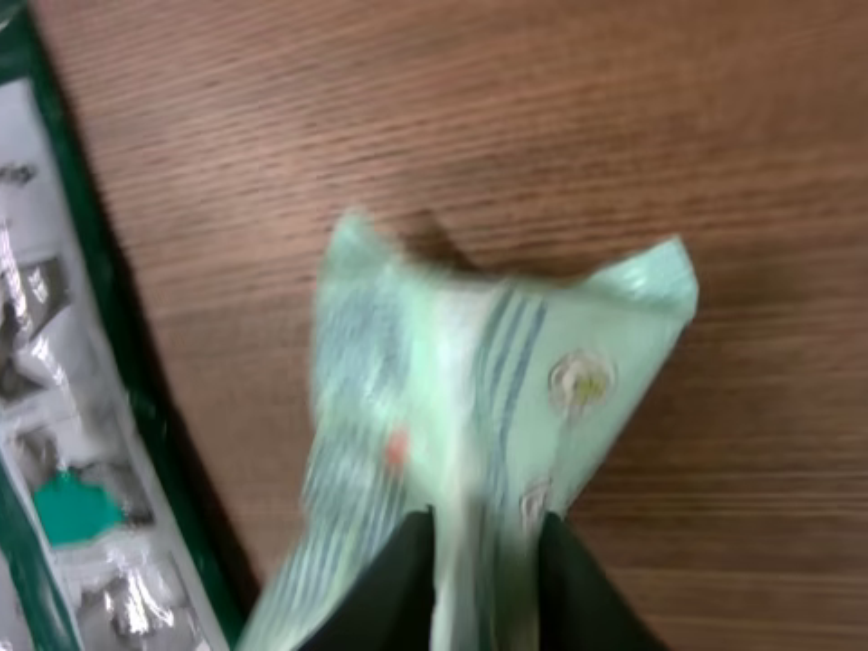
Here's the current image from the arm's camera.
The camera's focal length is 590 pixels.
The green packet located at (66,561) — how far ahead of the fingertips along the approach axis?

About 6.1 cm, forward only.

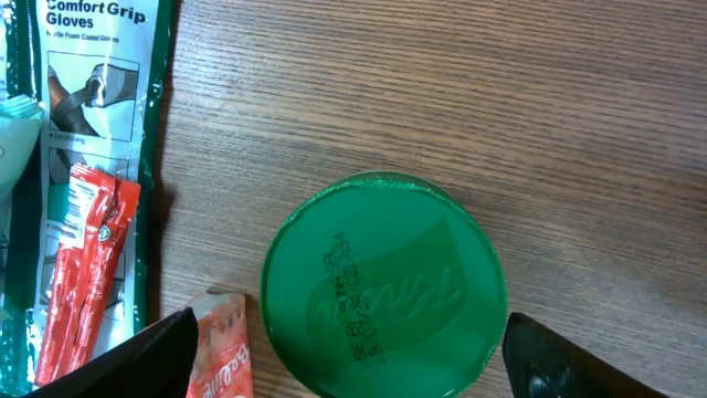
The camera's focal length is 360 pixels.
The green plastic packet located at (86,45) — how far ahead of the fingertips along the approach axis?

About 11.4 cm, forward only.

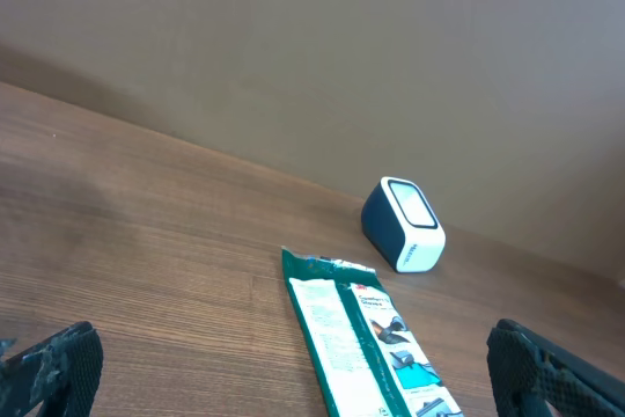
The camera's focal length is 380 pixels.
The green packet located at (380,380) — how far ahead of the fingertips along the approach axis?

About 15.0 cm, forward only.

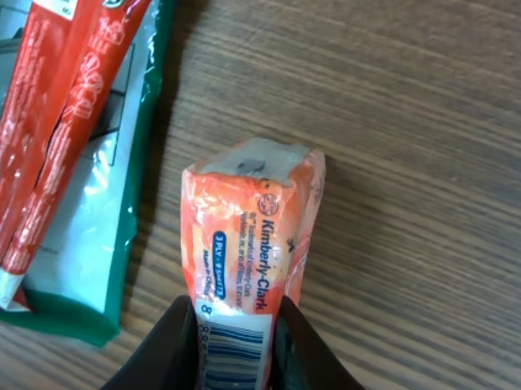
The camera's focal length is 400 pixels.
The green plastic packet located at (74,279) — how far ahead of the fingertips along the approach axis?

About 4.3 cm, forward only.

